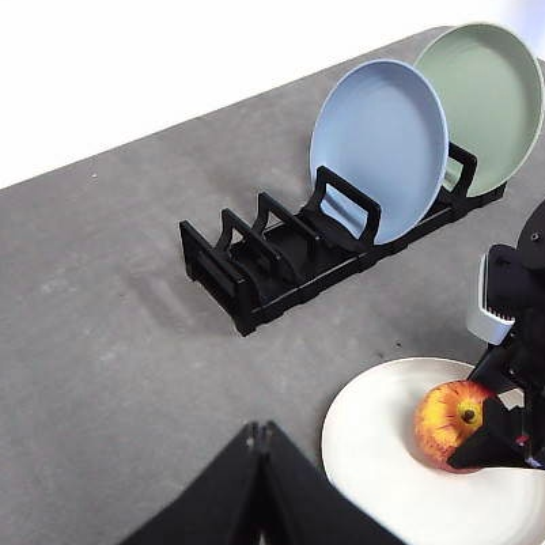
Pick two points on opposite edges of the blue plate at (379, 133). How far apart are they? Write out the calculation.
Physical size ≈ 13.8 cm
Opposite edges: (347, 182), (435, 94)
Apparent size = √((435 - 347)² + (182 - 94)²) = 124 px
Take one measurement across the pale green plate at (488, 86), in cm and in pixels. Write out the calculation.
Physical size ≈ 18.3 cm
Opposite edges: (460, 26), (520, 168)
Apparent size = √((520 - 460)² + (168 - 26)²) = 154 px
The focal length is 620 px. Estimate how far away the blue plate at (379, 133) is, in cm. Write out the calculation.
Distance = focal length · physical size / apparent size = 620 · 13.8 / 124 = 69.0 cm
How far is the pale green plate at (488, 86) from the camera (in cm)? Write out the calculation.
Distance = focal length · physical size / apparent size = 620 · 18.3 / 154 = 73.7 cm
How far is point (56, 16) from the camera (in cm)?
74.3
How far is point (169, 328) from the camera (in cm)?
65.6
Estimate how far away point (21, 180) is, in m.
0.847
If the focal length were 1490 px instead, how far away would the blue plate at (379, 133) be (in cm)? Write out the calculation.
Distance = focal length · physical size / apparent size = 1490 · 13.8 / 124 = 165.8 cm
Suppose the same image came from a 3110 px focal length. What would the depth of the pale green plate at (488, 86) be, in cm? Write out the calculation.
Distance = focal length · physical size / apparent size = 3110 · 18.3 / 154 = 369.6 cm
